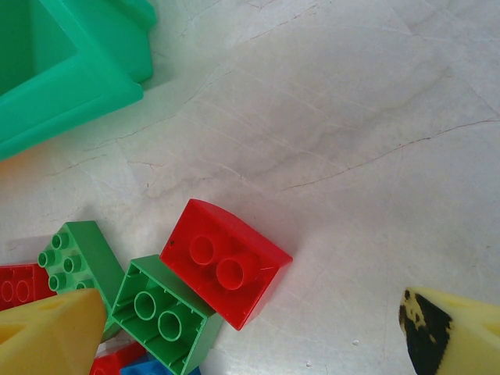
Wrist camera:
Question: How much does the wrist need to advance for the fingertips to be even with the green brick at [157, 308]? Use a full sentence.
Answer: Ignoring sideways offset, the green brick at [157, 308] is ahead of the fingertips along the tool axis by 32 mm.

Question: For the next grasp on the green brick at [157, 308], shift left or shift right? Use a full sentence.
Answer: With respect to the fingers, the green brick at [157, 308] is located on the left.

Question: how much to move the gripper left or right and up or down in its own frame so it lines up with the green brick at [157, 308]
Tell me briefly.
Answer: Move the gripper 42 mm left and 37 mm down.

